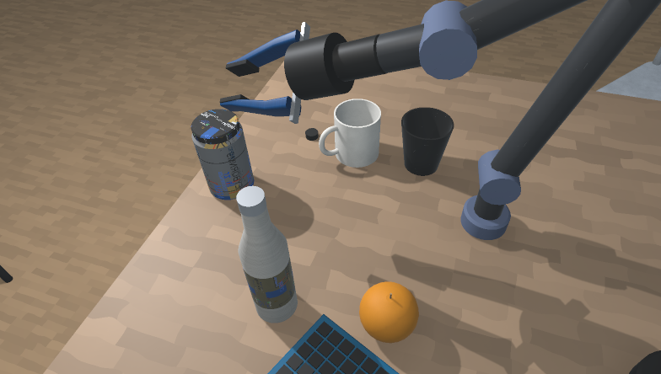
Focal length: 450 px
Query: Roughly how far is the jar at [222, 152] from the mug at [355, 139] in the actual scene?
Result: About 23.0 cm
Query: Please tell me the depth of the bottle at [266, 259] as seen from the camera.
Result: About 52.2 cm
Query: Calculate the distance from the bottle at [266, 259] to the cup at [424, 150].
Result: About 36.1 cm
